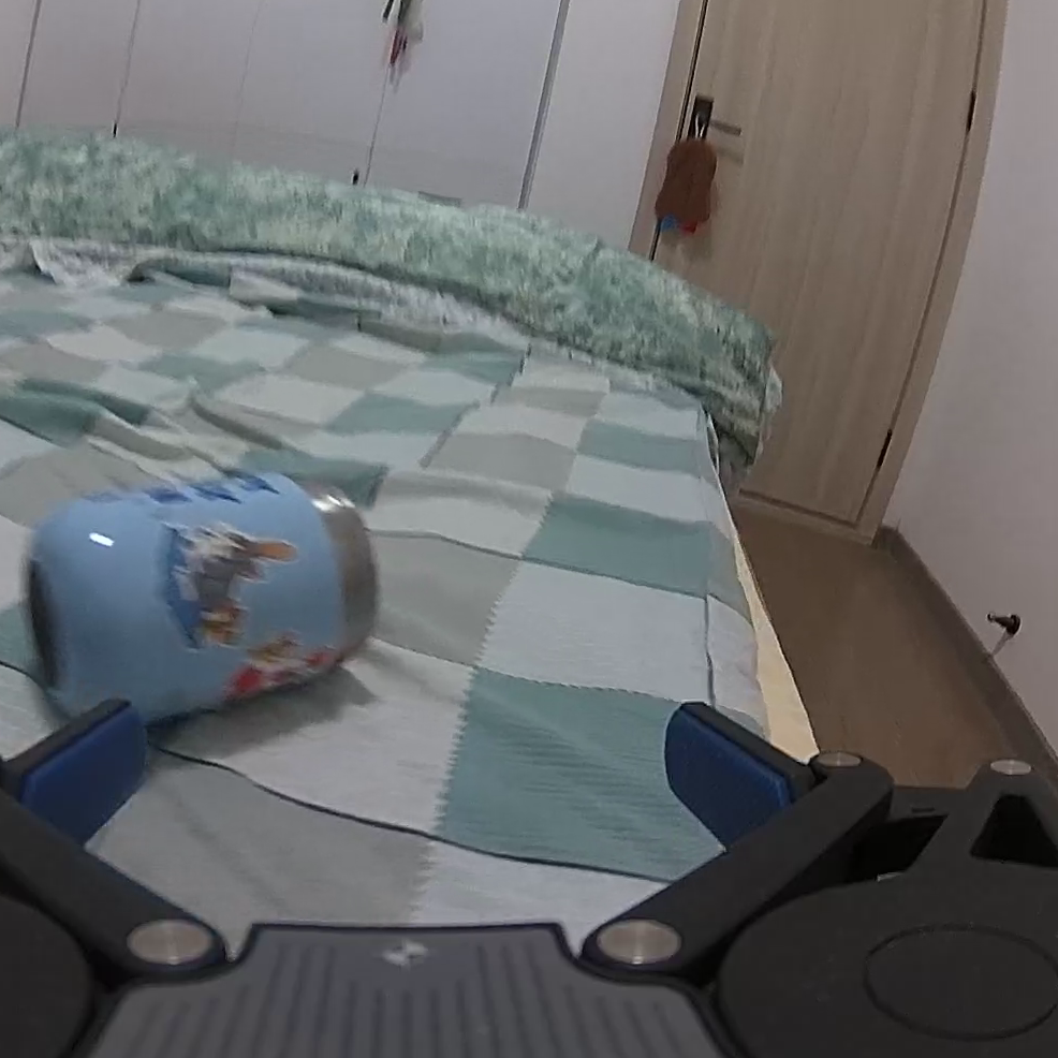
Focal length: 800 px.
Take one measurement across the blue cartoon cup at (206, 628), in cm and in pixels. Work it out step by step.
True span ~ 7.7 cm
Edge pixels: (188, 484), (217, 706)
Apparent span = sqrt((217 - 188)**2 + (706 - 484)**2) = 224 px
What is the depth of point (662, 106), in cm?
182.3
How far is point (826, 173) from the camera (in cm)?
177.4
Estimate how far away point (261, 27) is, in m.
1.974
